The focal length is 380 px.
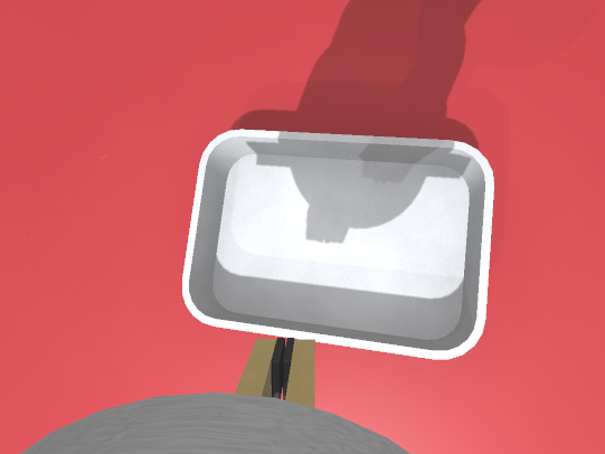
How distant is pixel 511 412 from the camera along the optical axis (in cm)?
16.6

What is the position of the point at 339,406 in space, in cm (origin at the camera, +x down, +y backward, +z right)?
(8.6, -17.9, 1.8)

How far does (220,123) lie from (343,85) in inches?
2.76

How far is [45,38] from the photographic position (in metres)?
0.239

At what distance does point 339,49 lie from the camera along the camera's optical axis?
20.2 cm

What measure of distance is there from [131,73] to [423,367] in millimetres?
227

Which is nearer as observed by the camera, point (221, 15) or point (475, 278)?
point (475, 278)

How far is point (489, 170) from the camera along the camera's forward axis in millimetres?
153

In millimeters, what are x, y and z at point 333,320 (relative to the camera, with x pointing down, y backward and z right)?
(45, -182, 15)

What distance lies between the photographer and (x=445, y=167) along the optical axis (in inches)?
7.14

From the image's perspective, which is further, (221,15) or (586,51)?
(221,15)

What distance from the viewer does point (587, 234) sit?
0.169 meters

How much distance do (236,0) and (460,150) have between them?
0.155 meters

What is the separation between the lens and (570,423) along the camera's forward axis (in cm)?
16.1

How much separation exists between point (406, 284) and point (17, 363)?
21.7cm

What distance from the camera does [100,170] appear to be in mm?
219
